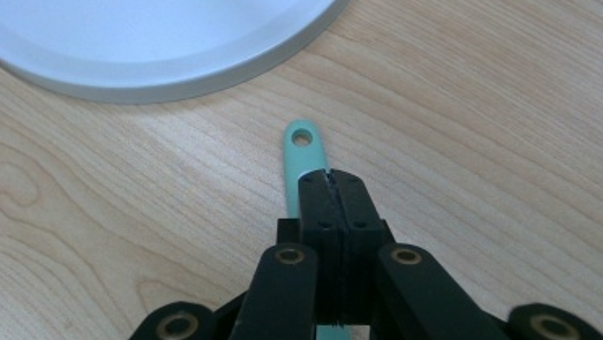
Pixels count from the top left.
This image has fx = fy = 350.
Question: Range to the surface at x=93, y=287 in centimeters? Roughly is fine.
Answer: about 13 centimetres

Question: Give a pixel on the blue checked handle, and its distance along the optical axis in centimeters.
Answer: not visible

Question: In three-dimensional space, how far apart are the surface at x=381, y=67 and the surface at x=535, y=133 in centimeters? Roughly is fine.
Answer: about 7 centimetres

